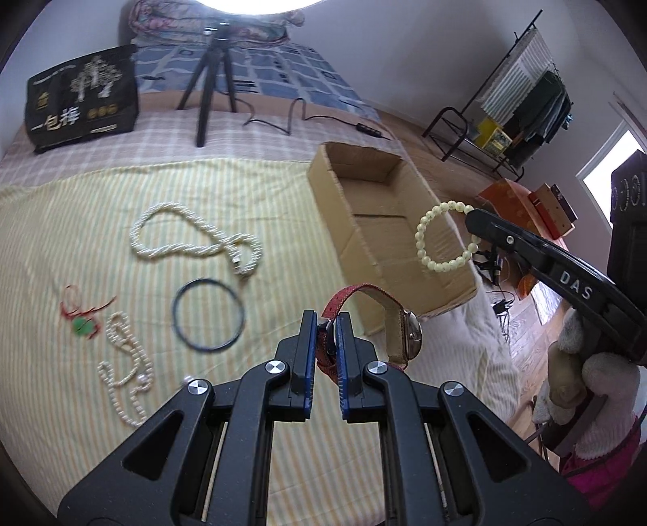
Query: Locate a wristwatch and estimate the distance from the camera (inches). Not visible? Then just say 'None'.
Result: x=398, y=334, 5.2 inches
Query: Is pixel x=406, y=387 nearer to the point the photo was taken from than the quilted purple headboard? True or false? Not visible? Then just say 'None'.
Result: None
